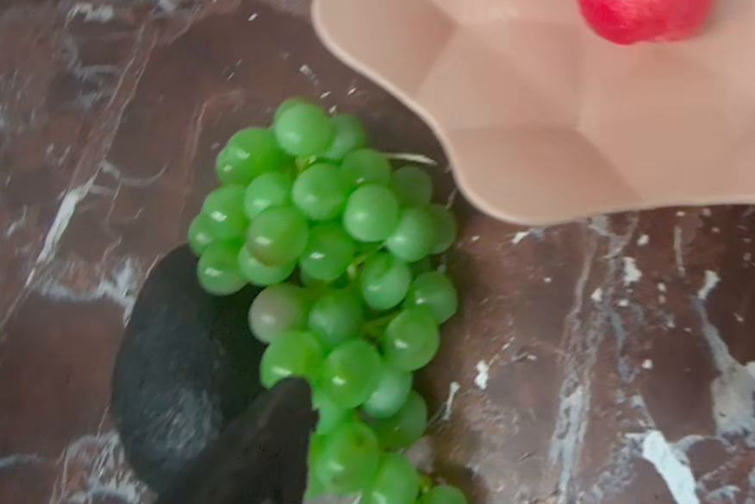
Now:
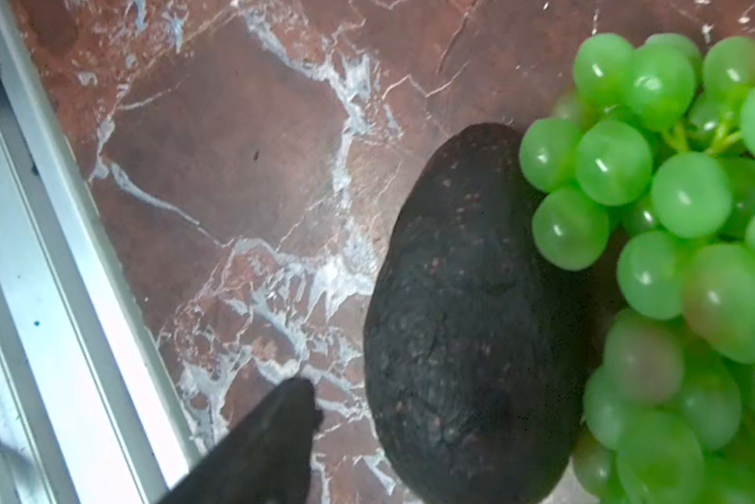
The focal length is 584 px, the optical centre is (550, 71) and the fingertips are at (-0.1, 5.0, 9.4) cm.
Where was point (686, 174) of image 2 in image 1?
[255, 189]
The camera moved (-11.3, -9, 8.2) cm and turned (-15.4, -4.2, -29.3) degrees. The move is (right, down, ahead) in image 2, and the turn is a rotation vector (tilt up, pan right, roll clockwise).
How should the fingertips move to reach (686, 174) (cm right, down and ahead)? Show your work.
Match in image 1: (255, 189)
Lens distortion: small
Without the rotation = (255, 189) rotated by (15.4, 4.2, 29.3) degrees = (321, -110)
Parallax in x = 321 - 686 = -365 px
Pixels from centre = 321 - 550 = -229 px
Depth = (focal length * move right - pixels from centre * move ahead) / parallax = (584 * (-11.3) - (-229) * 8.2) / (-365) = (-6599.2 - (-1877.8)) / (-365) = -4721.4 / (-365) = 12.9 cm
Right of the camera ~ 3.0 cm
Down from the camera ~ 2.1 cm
From the fingertips = (right, down, depth) - fingertips = (3.0, 2.1, 12.9) - (-0.1, 5.0, 9.4) = (3.1, -2.9, 3.5) cm
Would the fingertips close on that exact spot? no
